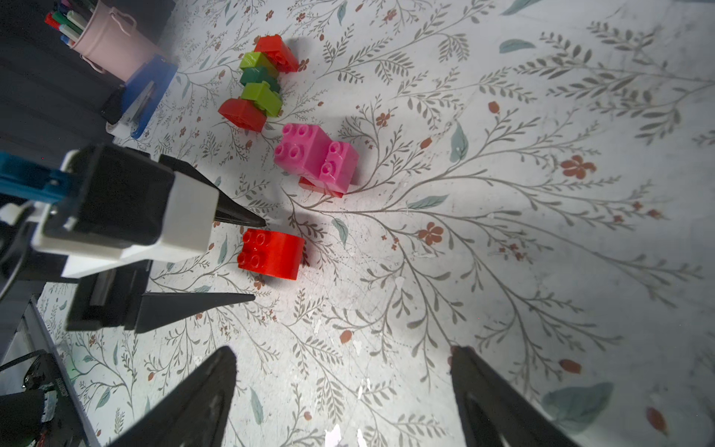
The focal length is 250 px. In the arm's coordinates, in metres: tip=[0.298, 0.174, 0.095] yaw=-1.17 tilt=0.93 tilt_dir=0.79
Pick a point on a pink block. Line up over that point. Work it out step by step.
Pink block: at (315, 158)
Where the gripper would land: (406, 346)
Error right in the picture ≈ -0.043 m
Error up in the picture ≈ 0.117 m
Picture right, in the arm's axes = (cos(yaw), sin(yaw)) = (cos(-1.17), sin(-1.17)) = (0.390, -0.921)
Picture up, in the arm's axes = (-sin(yaw), cos(yaw)) = (0.921, 0.390)
Move = error right · picture right + error up · picture up = -0.043 · (0.390, -0.921) + 0.117 · (0.921, 0.390) = (0.091, 0.085) m
New position = tip + move = (0.298, 0.174) + (0.091, 0.085) = (0.389, 0.259) m
Length of the move = √(0.091² + 0.085²) = 0.125 m
Lined up to begin with (within 0.02 m)? 0.125 ≥ 0.02, so no
